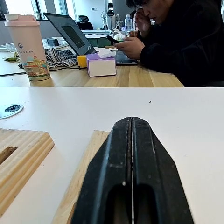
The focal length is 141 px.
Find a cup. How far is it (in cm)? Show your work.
Position in the image: (28, 47)
Opposite edges: (16, 50), (41, 40)
Apparent size = sqrt((41 - 16)^2 + (50 - 40)^2) = 27 px
Actual size ≈ 7.6 cm
Distance = focal length * actual size / apparent size = 141 * 7.6 / 27 = 39.7 cm
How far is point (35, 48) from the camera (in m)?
0.422
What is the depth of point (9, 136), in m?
0.189
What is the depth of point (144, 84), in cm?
44.9
